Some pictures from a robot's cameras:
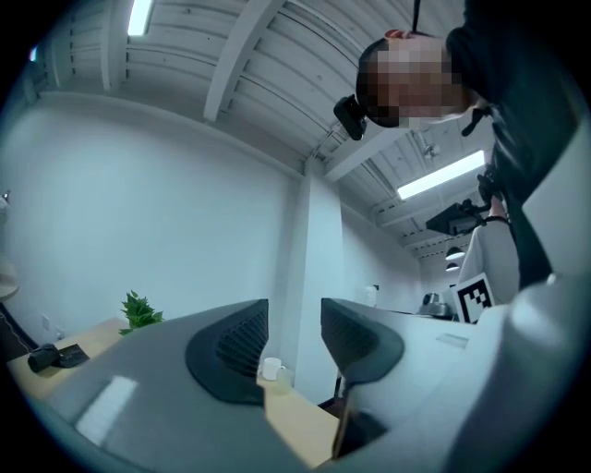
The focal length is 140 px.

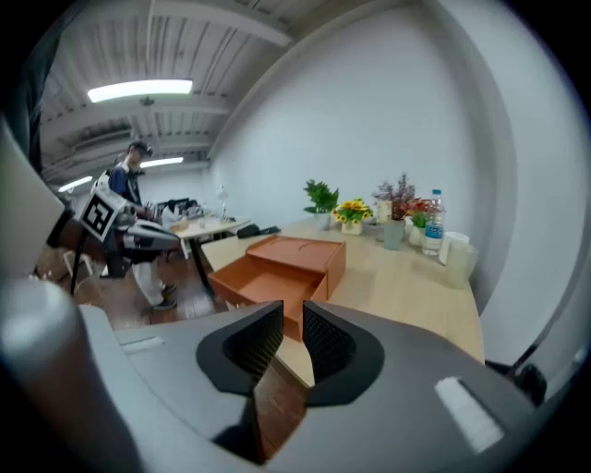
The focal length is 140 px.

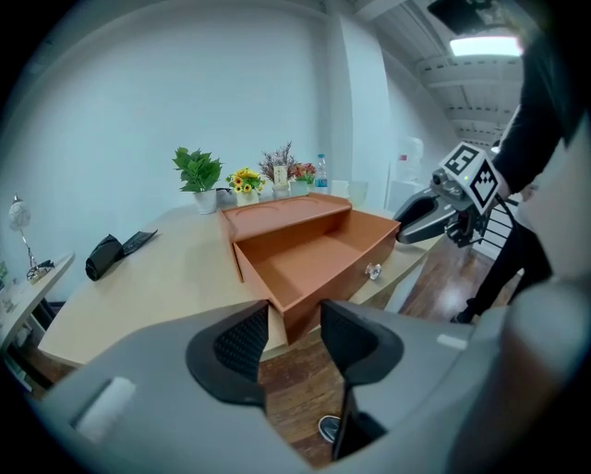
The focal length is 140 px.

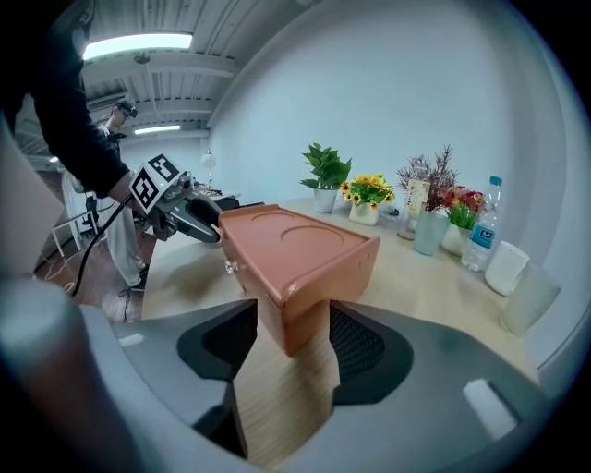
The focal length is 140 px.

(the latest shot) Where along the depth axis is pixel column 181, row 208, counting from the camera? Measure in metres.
0.20 meters
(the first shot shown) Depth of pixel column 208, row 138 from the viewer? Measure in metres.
1.14 meters
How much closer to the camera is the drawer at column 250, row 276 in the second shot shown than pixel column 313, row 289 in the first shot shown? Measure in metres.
0.72 meters
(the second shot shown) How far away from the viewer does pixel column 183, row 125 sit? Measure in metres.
2.15 meters
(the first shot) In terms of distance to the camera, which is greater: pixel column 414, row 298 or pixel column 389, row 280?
pixel column 414, row 298
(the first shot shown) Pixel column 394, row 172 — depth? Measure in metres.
1.78 meters
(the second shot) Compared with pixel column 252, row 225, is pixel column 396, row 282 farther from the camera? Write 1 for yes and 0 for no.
0
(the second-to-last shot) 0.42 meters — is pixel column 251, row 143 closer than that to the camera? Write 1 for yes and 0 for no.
0
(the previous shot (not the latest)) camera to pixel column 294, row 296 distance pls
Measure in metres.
0.14 meters
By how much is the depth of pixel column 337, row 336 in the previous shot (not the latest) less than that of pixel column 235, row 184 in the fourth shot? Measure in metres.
2.15 meters
